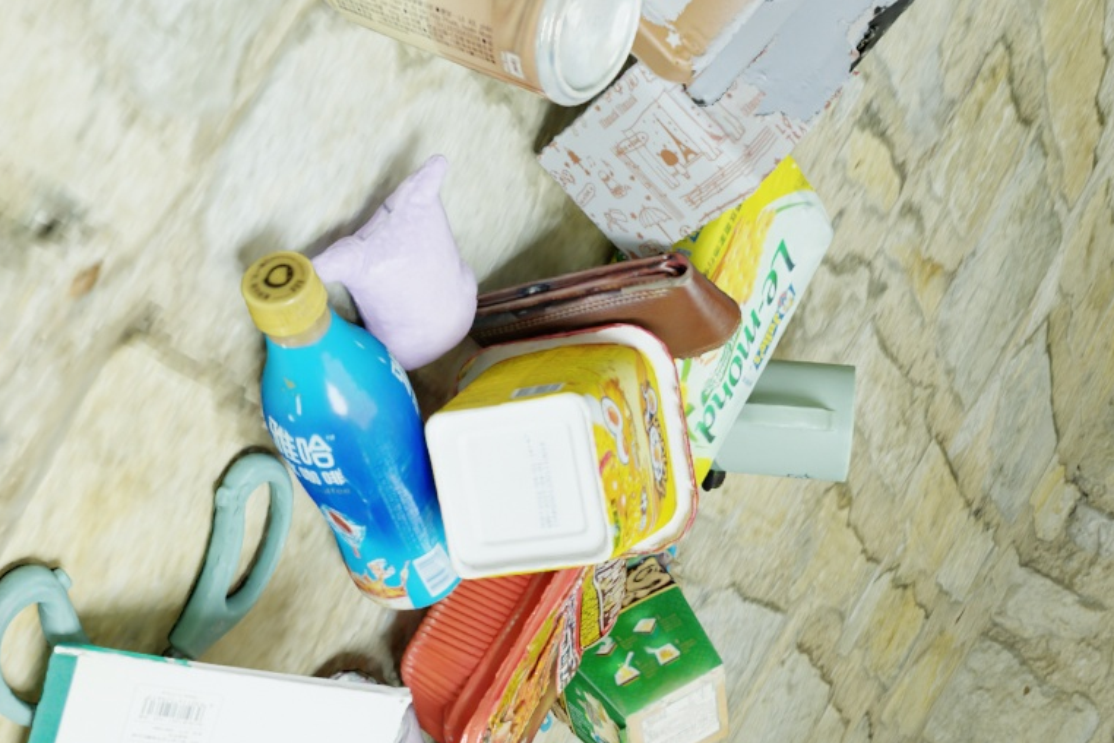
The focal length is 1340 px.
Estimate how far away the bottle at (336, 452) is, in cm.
60.1
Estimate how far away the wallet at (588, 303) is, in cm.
69.1
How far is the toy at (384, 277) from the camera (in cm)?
60.2
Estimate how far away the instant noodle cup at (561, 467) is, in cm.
63.1
